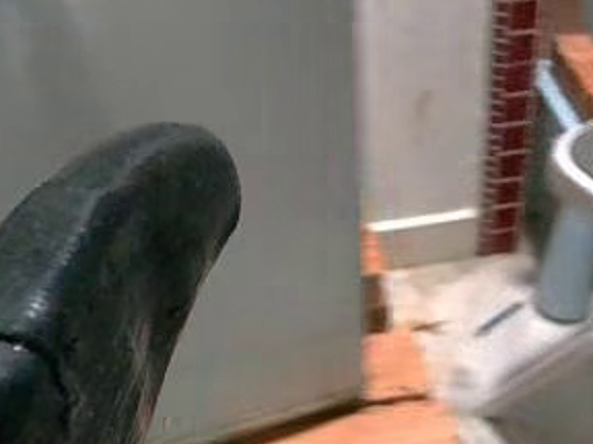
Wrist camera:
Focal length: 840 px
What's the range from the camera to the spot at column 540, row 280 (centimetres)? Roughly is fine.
It's 122 centimetres away.
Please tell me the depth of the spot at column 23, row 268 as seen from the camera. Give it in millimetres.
I'd estimate 70 millimetres.
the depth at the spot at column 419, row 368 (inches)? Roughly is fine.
Somewhere near 36 inches.
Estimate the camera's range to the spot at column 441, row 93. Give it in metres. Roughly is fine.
Close to 1.15 metres.
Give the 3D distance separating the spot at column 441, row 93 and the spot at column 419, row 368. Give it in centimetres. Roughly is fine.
About 41 centimetres.
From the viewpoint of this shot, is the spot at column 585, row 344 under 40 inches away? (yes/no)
yes
